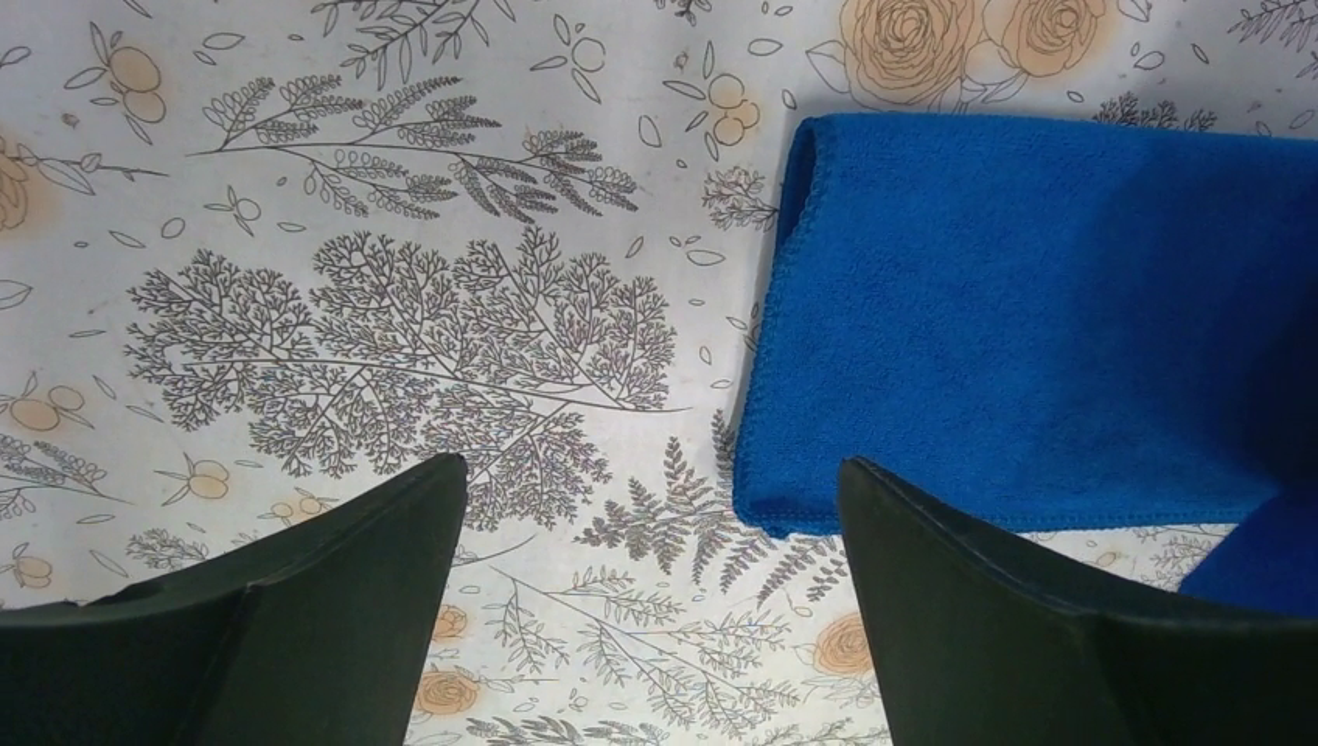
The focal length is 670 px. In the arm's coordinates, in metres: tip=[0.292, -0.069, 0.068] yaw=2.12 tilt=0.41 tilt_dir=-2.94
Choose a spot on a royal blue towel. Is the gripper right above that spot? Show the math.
Royal blue towel: pixel (1040, 327)
Where the gripper would land: (622, 344)
Error right in the image ≈ 0.137 m
Error up in the image ≈ 0.001 m
Image right, in the arm's axes = (cos(yaw), sin(yaw)) = (cos(2.12), sin(2.12)) = (-0.522, 0.853)
Image up, in the arm's axes = (-sin(yaw), cos(yaw)) = (-0.853, -0.522)
Move = error right × image right + error up × image up = 0.137 × (-0.522, 0.853) + 0.001 × (-0.853, -0.522) = (-0.072, 0.116) m
Target = tip + move = (0.292, -0.069) + (-0.072, 0.116) = (0.220, 0.047) m
Length of the move = √((-0.072)² + 0.116²) = 0.137 m
Lined up (within 0.02 m)? 0.137 ≥ 0.02, so no
